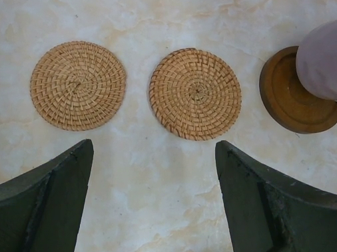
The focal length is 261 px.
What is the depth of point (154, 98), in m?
0.285
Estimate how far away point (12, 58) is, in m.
0.274
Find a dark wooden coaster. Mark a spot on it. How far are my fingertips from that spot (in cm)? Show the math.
Where the fingertips would meet: pixel (154, 147), depth ≈ 14.9 cm
Dark wooden coaster: pixel (296, 96), depth ≈ 30.8 cm
Ahead = object depth − fingertip depth = 30.8 − 14.9 = 15.9 cm
Right of the fingertips ≈ 17.0 cm
Down from the fingertips ≈ -4.0 cm
Distance = √(ahead² + right² + down²) = √(15.9² + 17.0² + (-4.0)²) = 23.6 cm
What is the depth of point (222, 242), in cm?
26.6
